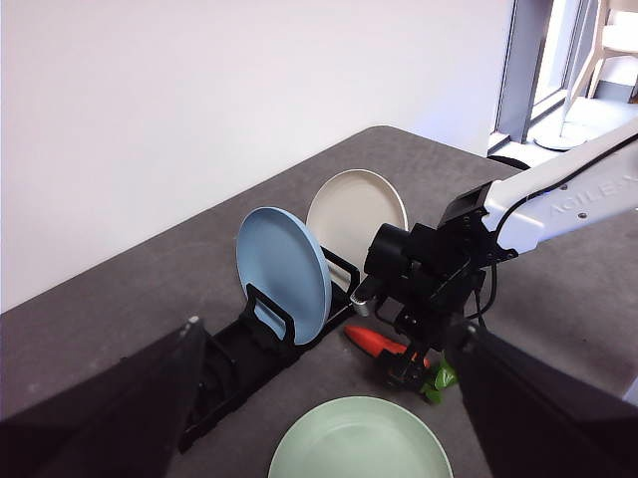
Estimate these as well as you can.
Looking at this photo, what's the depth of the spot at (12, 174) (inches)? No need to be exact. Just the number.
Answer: 27
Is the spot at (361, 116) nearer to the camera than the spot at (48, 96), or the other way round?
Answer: spot at (48, 96)
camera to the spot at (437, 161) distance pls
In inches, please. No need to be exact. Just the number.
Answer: 42
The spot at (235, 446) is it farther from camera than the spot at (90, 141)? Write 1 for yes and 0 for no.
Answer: 0
